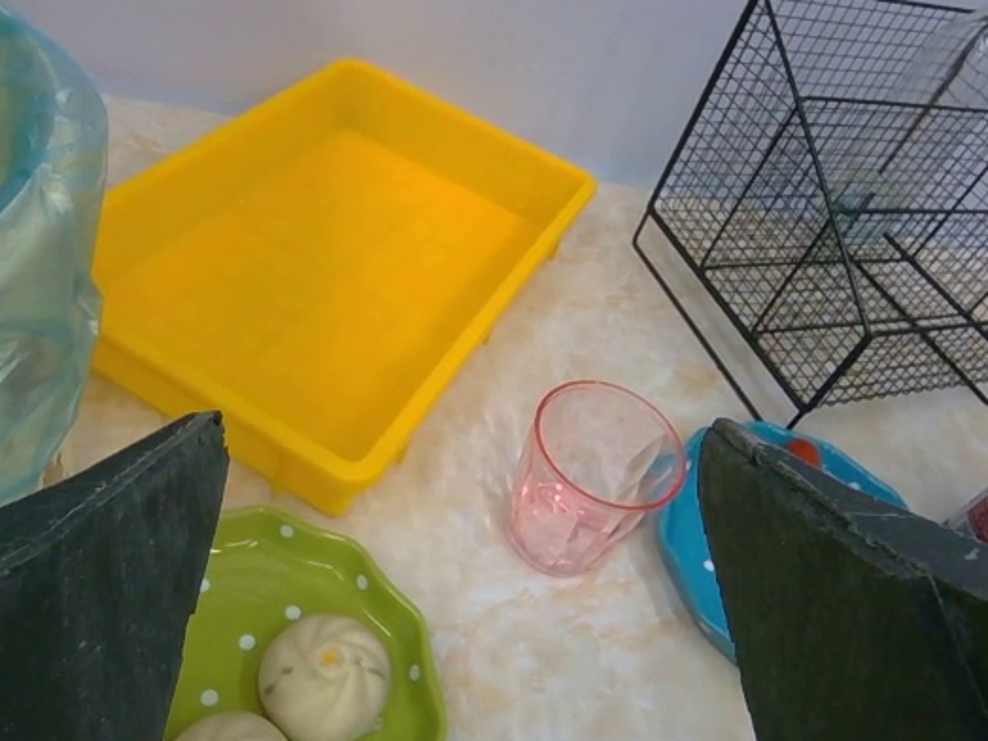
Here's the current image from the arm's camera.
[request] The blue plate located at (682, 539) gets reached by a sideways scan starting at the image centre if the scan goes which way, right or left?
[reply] right
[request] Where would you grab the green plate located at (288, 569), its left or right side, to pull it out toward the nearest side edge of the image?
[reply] left
